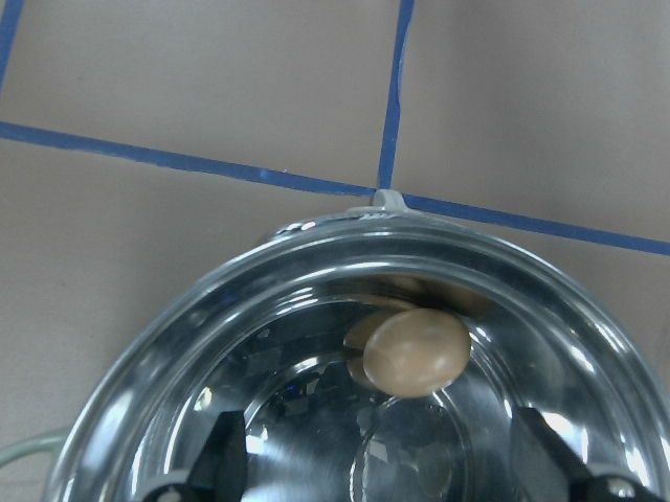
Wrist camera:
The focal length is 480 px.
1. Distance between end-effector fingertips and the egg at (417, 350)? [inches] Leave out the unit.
3.0
